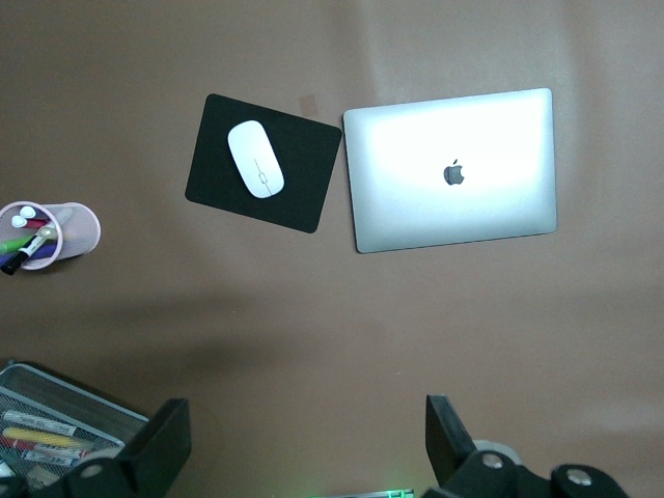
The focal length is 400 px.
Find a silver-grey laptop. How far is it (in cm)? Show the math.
Pixel: (450, 170)
Edge pixels: (350, 182), (553, 159)
Apparent span = sqrt((553 - 350)**2 + (182 - 159)**2) = 204 px
True span ~ 30.1 cm
Distance = focal length * true span / apparent span = 400 * 30.1 / 204 = 59.0 cm
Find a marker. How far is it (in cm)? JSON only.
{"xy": [19, 222], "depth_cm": 49.3}
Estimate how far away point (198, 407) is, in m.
0.655
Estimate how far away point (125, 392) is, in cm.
65.4
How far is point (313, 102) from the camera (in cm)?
58.7
